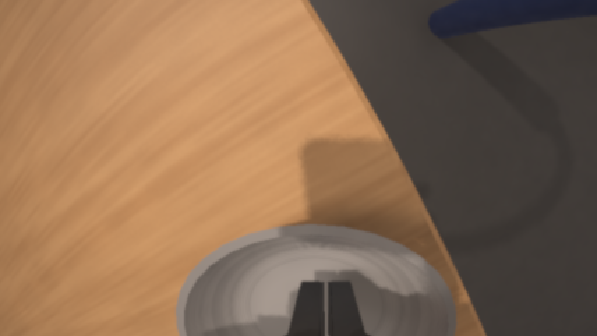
**Question:** Measure how far pixel <473, 105> and the bowl at <274, 273> are from each other. Answer in cm. No need to be exact. Tell me briefly.
**Answer:** Just about 98 cm.

**Question:** Measure how far pixel <108, 325> and pixel <396, 106> are from each other. Answer in cm. No need to be exact. Tell me briefly.
**Answer:** Just about 91 cm.

**Question:** Measure how far pixel <41, 176> and pixel <413, 124> are from each other. Answer in cm. No need to be exact. Tell me briefly.
**Answer:** Just about 95 cm.

**Question:** Measure how far pixel <175, 233> and pixel <324, 91> are from each other. Answer in cm. No need to be exact. Tell me briefly.
**Answer:** Just about 7 cm.

